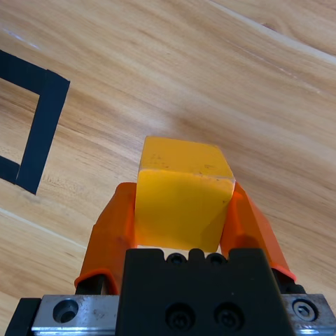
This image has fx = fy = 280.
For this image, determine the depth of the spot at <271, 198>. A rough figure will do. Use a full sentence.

The estimated depth of the spot at <271, 198> from the camera is 21 centimetres.

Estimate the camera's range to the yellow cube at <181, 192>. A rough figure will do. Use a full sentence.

Looking through the camera, the yellow cube at <181, 192> is about 12 centimetres away.

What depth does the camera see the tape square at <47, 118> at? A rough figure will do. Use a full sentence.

In this image, the depth of the tape square at <47, 118> is roughly 22 centimetres.

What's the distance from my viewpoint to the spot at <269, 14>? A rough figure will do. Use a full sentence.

The depth of the spot at <269, 14> is 18 centimetres.

